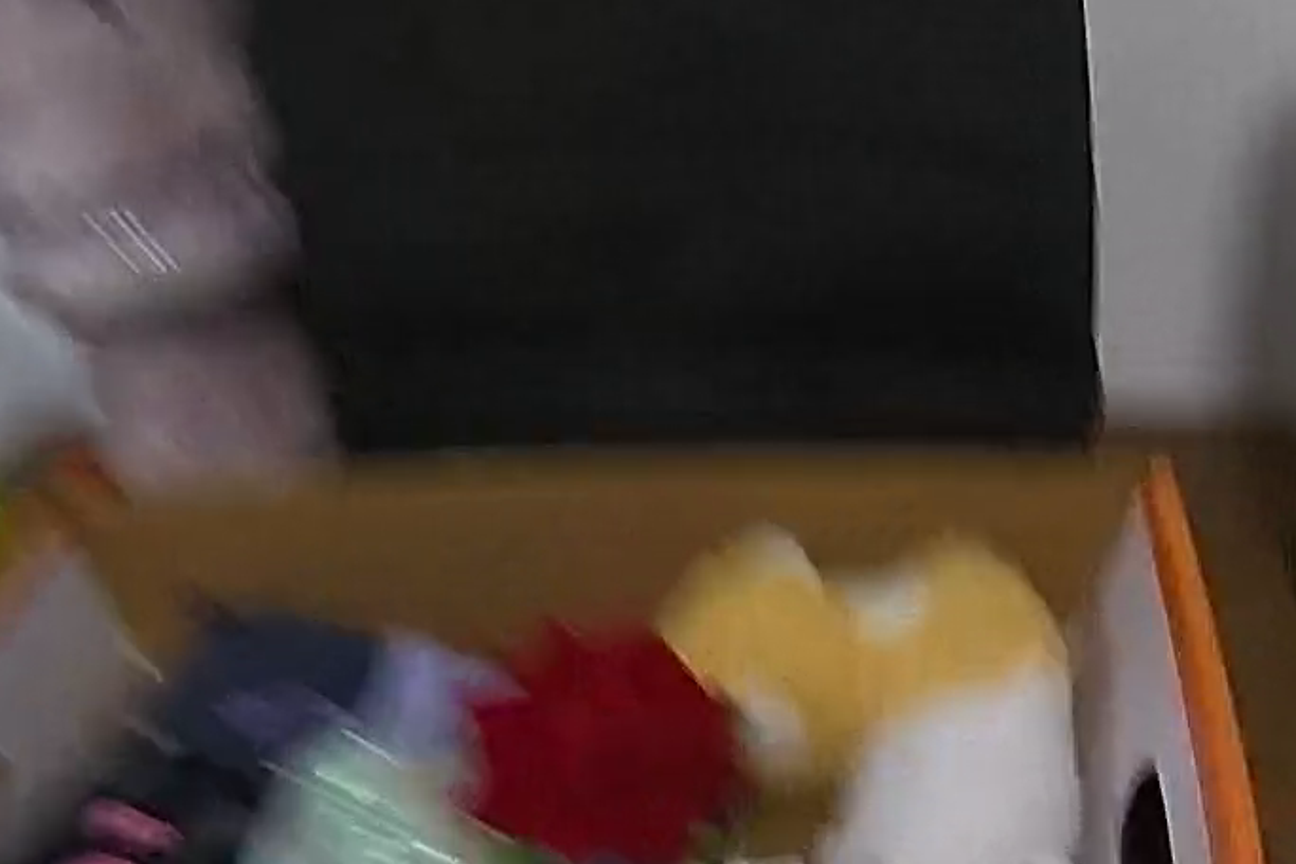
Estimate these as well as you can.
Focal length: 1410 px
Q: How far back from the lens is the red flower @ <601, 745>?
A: The depth is 29.0cm.
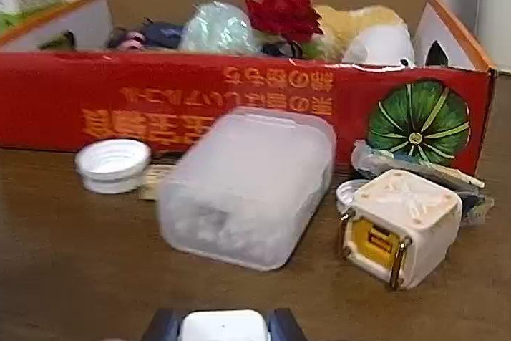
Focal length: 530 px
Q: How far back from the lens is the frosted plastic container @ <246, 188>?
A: The depth is 23.4cm.
